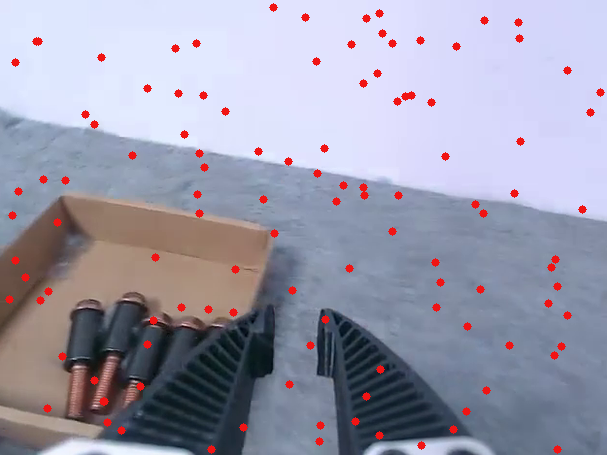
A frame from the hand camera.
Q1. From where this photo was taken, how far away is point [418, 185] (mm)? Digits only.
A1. 413

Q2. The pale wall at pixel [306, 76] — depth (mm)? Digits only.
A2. 368

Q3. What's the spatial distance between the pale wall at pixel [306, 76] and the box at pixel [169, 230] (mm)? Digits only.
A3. 170

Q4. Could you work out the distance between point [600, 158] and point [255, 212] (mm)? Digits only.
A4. 290

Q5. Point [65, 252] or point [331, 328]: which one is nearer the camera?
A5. point [331, 328]

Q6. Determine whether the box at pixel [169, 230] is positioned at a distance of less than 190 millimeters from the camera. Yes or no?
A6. no

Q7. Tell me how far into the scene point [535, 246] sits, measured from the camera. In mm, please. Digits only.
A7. 356

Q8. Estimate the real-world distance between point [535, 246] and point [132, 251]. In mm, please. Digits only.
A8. 318

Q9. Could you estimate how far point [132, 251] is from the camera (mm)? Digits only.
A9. 327

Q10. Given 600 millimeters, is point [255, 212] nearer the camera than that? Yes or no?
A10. yes

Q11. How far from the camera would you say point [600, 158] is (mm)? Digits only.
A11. 357

